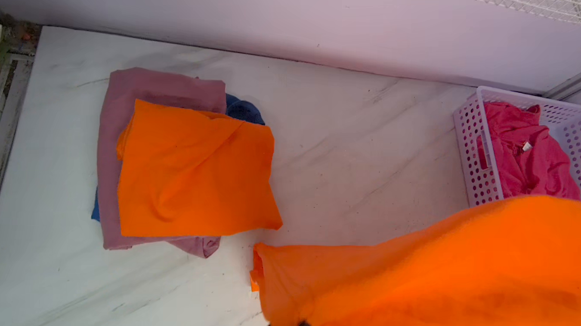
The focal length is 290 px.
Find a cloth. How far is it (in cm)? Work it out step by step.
Pixel: (193, 186)
Endpoints: (122, 168), (271, 166)
Apparent span = √((271 - 122)² + (168 - 166)²) = 149 px
Actual span ≈ 20.1 cm
Distance from the camera = focal length × actual span / apparent span = 290 × 20.1 / 149 = 39.1 cm
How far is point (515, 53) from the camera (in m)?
0.600
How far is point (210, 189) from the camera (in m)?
0.393
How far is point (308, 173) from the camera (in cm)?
52.8
